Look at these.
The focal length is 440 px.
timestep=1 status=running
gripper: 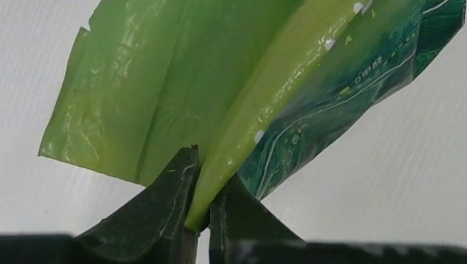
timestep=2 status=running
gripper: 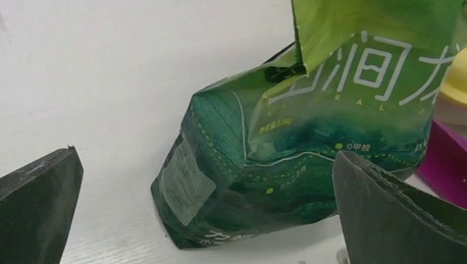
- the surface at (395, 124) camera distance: 28.0 cm.
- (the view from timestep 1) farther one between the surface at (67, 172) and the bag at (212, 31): The surface at (67, 172).
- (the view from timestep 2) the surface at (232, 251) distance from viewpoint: 37.4 cm.
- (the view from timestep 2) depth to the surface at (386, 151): 29.4 cm.
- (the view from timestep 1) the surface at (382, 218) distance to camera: 33.2 cm.
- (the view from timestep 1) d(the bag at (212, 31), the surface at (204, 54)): 0.8 cm.
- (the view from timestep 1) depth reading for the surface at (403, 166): 32.4 cm.
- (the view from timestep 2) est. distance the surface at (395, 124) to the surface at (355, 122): 2.5 cm.
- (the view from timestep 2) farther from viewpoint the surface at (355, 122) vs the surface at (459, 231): The surface at (355, 122).
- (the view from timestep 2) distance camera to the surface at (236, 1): 49.9 cm.
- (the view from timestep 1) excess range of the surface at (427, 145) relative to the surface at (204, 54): 17.3 cm.
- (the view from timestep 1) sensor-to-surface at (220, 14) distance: 14.7 cm.
